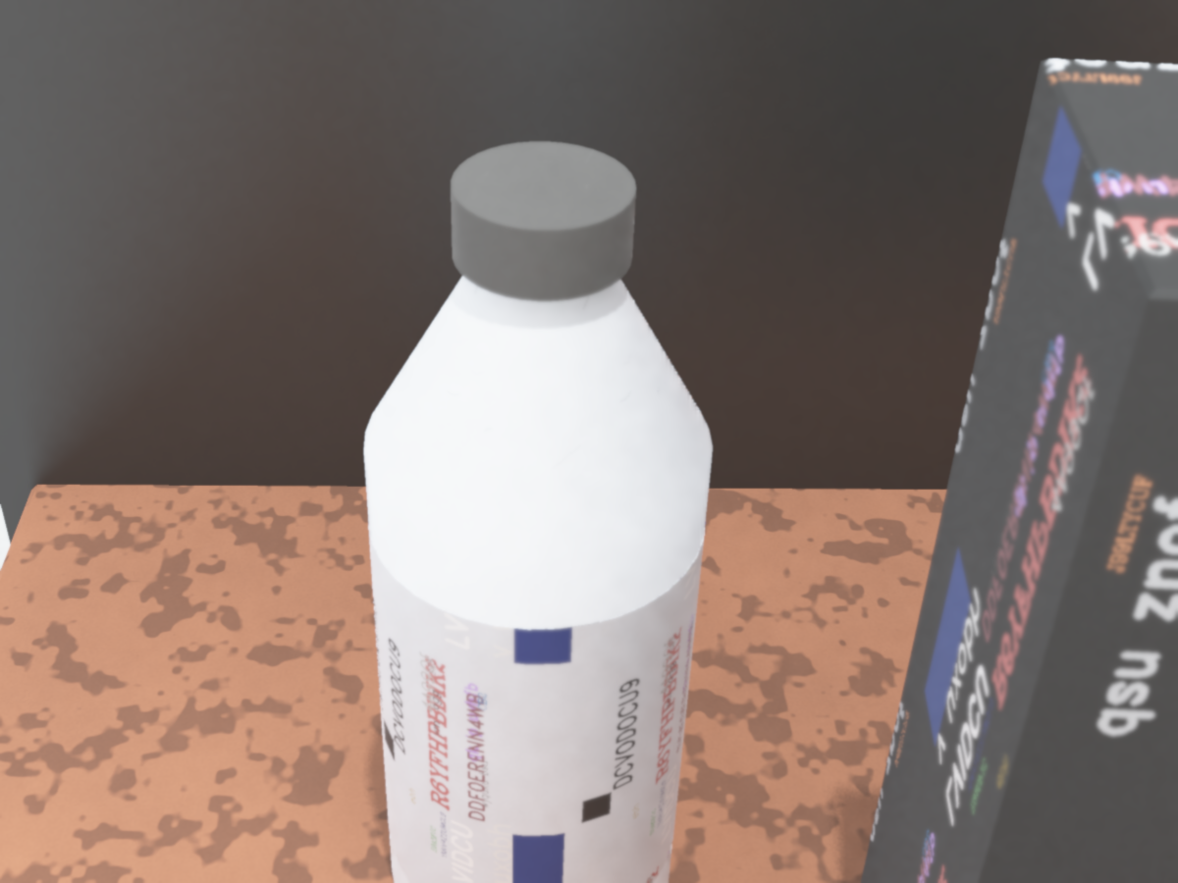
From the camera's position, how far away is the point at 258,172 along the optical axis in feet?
1.32

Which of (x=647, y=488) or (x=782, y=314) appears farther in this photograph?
(x=782, y=314)

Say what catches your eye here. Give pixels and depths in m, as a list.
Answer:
- bottle [536,545]: 0.264 m

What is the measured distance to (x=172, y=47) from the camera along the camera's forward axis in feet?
1.25

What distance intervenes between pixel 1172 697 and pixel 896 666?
0.21 metres

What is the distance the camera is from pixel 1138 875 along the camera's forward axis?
0.751 ft

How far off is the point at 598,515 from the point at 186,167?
0.19 metres

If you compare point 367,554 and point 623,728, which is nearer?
point 623,728

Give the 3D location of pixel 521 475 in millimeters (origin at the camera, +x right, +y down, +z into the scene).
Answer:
(-11, 6, 262)

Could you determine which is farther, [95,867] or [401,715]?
[95,867]

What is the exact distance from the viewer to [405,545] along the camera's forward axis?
275mm

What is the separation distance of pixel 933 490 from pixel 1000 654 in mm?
252

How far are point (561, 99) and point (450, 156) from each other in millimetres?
32

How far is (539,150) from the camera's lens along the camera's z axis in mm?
267

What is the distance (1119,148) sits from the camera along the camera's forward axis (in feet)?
0.65

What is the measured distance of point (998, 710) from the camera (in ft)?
0.74

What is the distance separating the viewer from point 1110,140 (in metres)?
0.20

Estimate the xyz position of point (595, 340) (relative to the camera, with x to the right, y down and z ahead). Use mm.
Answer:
(1, -17, 261)
